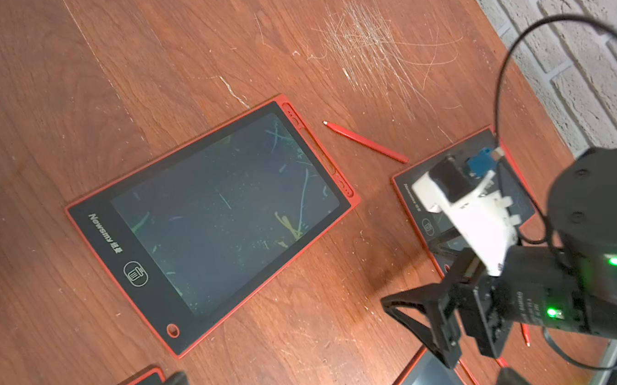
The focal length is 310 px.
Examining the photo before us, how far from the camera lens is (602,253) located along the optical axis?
0.149m

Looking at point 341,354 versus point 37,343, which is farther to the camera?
point 341,354

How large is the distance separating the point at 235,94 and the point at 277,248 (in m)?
0.157

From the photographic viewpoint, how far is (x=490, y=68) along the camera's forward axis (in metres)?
0.483

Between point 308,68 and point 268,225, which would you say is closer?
point 268,225

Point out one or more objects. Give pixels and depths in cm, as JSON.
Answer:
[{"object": "scribbled writing tablet", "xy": [215, 215], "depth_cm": 29.6}, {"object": "red stylus", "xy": [365, 141], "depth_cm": 36.4}]

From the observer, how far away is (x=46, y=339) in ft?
0.792

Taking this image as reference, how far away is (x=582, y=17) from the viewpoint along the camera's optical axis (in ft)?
1.420

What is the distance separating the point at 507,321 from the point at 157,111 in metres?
0.358

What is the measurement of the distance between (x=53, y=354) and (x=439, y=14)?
592mm

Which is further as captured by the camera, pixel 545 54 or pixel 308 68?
pixel 545 54

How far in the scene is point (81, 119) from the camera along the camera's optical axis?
11.47 inches

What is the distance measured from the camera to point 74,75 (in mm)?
301

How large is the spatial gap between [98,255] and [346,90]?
292 millimetres

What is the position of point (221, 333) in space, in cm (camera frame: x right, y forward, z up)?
(-7.1, 27.0, -11.3)

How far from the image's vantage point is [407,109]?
401mm

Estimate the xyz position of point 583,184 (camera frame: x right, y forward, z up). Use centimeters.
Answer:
(15.9, 16.0, 0.4)

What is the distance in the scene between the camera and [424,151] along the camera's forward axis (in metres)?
0.389
